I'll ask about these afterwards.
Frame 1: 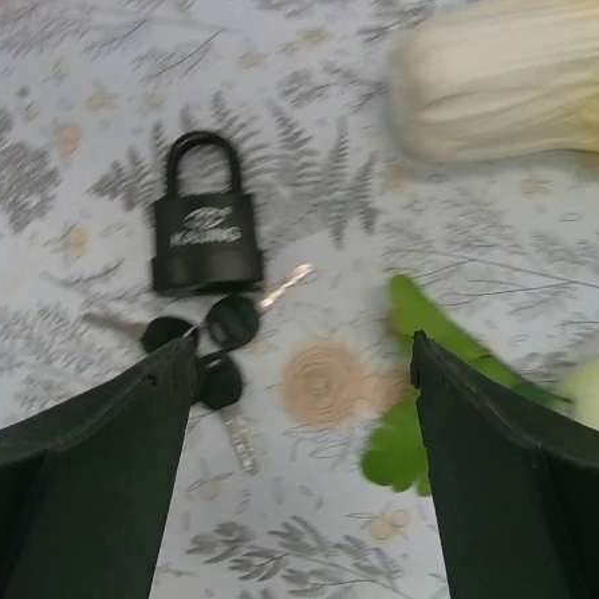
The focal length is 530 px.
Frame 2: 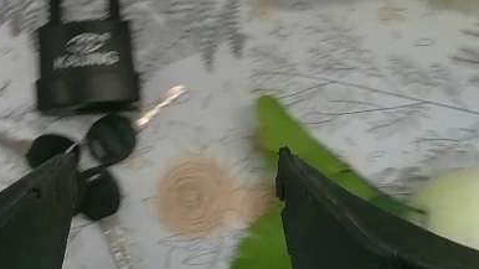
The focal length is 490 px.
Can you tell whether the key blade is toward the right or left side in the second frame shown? left
